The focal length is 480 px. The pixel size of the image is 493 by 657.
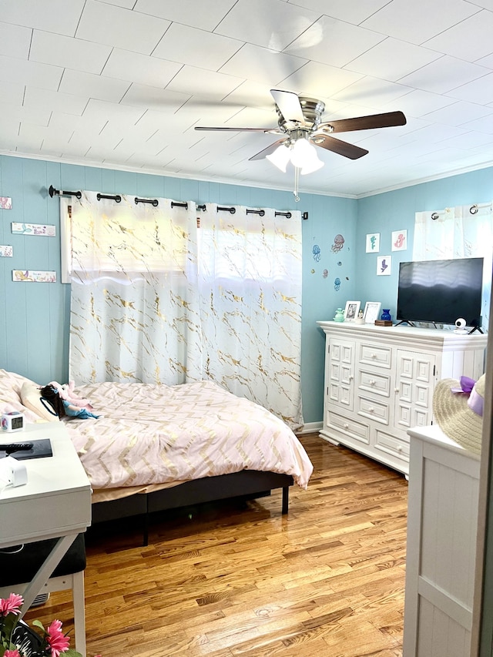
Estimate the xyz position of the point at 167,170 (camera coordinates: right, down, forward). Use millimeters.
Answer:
(-702, -1405, 4297)

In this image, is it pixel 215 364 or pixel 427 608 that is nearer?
pixel 427 608

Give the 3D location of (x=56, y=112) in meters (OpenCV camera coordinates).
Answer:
(-1.13, -1.28, 2.87)

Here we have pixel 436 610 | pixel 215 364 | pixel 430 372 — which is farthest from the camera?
pixel 215 364

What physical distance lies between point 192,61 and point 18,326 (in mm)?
2629

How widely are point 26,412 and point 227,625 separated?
1.53 metres

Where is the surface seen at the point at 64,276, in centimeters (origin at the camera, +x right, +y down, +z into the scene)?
(-151, -44, 402)

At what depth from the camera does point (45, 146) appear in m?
3.60

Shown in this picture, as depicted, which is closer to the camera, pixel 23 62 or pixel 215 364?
pixel 23 62

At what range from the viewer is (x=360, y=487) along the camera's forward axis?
3.70 metres

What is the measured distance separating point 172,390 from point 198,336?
0.64 meters

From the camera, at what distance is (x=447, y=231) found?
407cm

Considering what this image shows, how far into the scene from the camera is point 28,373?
395 centimetres

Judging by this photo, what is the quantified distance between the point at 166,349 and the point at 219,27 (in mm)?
2881

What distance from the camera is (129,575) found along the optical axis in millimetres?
2527

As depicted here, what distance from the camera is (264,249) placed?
4.73 m

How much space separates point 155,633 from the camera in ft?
6.87

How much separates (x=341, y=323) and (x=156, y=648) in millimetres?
3220

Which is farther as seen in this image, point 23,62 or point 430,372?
point 430,372

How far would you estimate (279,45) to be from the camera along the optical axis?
2.04 m

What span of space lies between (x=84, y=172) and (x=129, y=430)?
92.2 inches

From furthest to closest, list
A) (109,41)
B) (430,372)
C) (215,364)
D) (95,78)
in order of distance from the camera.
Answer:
(215,364) → (430,372) → (95,78) → (109,41)

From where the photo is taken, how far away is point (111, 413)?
3.24m
